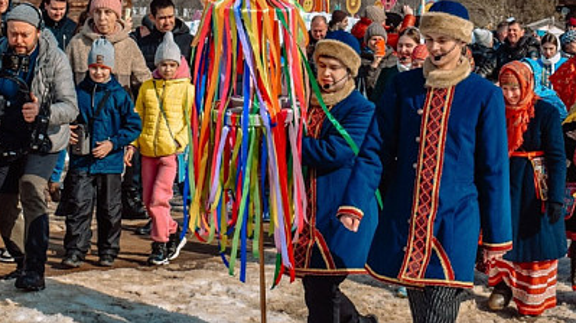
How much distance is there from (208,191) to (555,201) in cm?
223

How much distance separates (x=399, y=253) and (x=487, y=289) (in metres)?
2.84

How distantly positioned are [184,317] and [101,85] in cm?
179

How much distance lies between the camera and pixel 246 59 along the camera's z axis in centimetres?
531

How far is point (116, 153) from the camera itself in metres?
7.47

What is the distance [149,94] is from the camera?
7782mm

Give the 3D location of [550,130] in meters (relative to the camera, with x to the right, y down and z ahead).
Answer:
(1.57, -0.18, 6.67)

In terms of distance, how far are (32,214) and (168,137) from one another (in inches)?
53.2

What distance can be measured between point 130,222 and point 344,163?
438 centimetres

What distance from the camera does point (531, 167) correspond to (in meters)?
6.79

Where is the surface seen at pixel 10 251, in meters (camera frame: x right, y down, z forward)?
(-1.71, 0.55, 7.05)

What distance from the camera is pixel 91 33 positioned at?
817cm

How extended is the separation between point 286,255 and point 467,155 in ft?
3.26

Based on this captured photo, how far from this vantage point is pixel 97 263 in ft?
25.4

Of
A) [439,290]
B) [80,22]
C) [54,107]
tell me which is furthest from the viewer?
[80,22]

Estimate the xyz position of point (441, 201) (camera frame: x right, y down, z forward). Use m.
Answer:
(0.65, 0.17, 4.78)

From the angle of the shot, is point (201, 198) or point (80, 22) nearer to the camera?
point (201, 198)

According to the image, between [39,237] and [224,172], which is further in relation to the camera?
[39,237]

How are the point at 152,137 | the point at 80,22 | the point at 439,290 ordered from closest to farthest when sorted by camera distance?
the point at 439,290
the point at 152,137
the point at 80,22

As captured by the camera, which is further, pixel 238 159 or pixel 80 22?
pixel 80 22

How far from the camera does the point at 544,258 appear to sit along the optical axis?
22.5ft

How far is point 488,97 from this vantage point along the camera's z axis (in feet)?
15.8

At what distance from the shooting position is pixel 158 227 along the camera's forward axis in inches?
304
